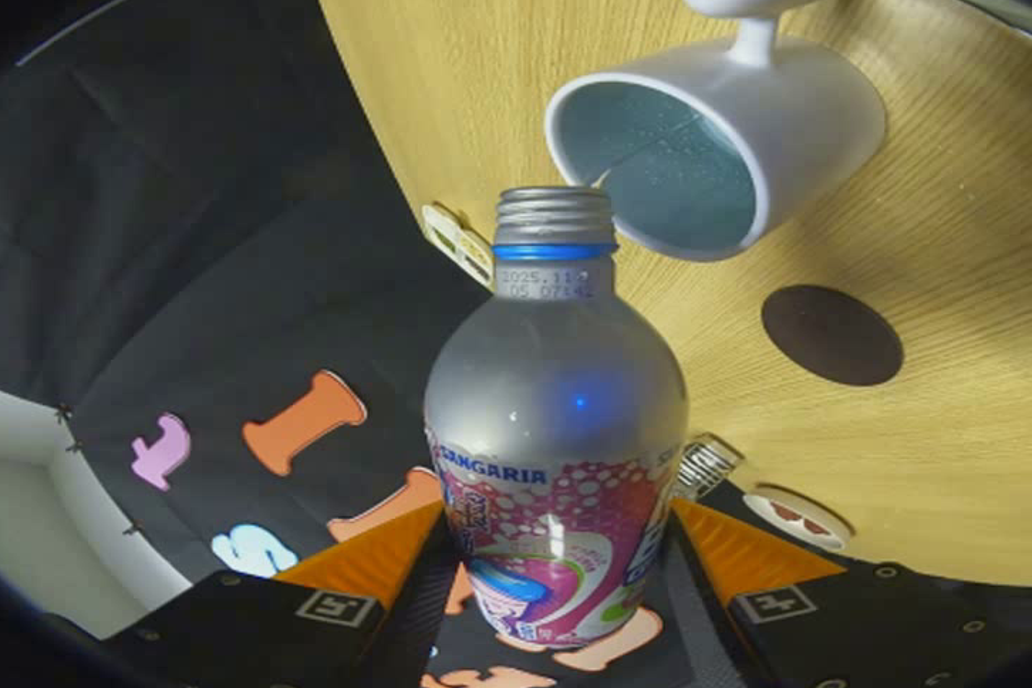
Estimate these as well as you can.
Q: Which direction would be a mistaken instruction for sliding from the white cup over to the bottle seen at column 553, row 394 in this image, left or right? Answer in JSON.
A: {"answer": "right"}
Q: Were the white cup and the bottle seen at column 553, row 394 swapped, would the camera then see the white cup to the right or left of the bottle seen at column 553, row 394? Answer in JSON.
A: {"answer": "left"}
